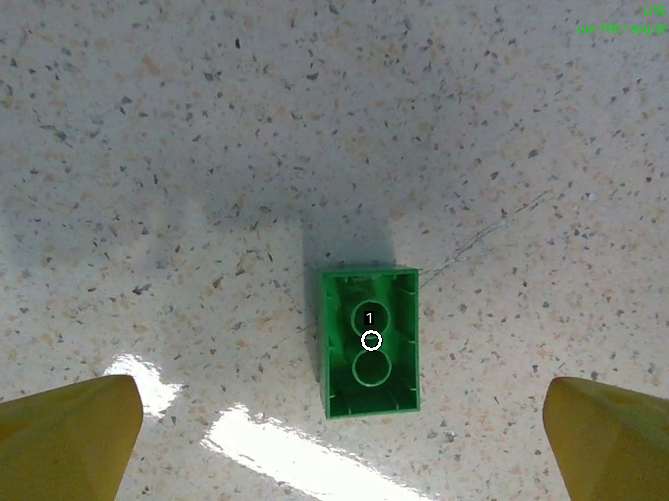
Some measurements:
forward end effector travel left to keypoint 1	0.042 m
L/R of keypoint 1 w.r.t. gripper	Right
